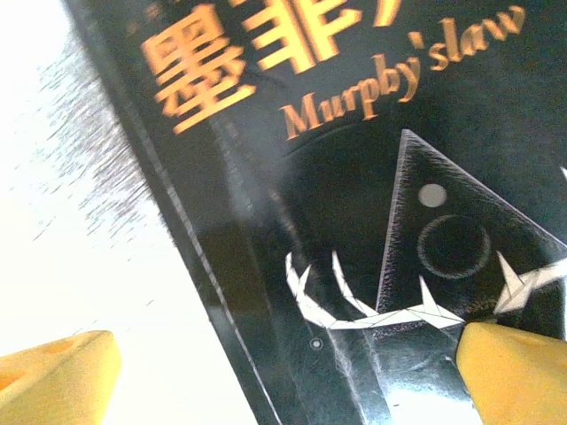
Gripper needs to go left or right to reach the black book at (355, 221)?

right

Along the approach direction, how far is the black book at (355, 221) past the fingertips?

about 0.020m

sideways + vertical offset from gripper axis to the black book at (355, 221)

right: 0.019m and up: 0.027m

